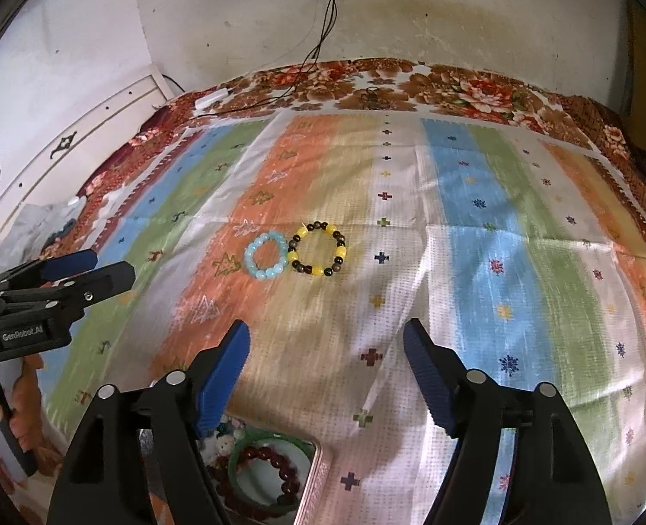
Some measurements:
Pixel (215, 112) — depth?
76.6 cm.
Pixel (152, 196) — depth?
47.5 cm.
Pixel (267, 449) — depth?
17.7 cm.
